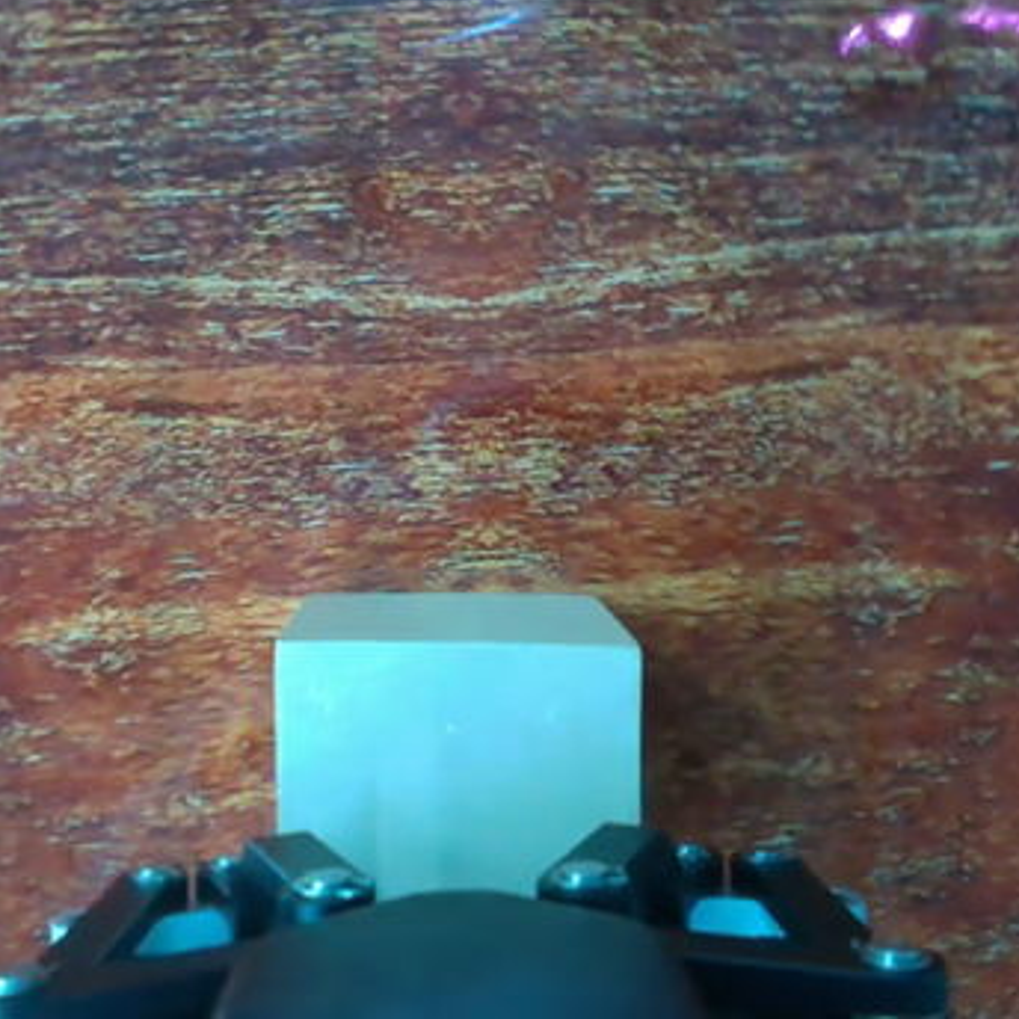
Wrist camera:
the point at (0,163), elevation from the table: 0.0 centimeters
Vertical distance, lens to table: 26.9 centimeters
